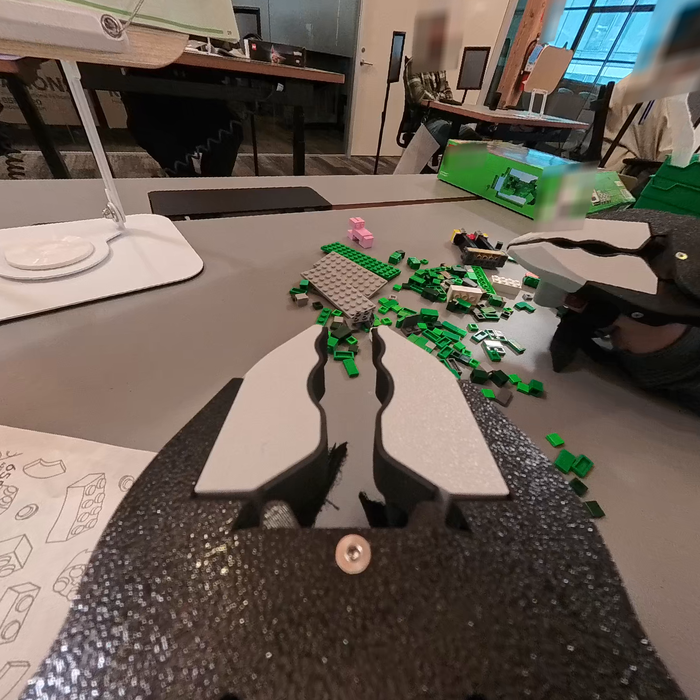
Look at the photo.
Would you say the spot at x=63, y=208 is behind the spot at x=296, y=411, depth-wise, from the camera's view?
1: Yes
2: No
1

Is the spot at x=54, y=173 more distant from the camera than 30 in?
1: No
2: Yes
2

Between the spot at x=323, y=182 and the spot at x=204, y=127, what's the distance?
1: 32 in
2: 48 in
2

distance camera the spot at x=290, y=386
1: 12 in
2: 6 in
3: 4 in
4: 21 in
3

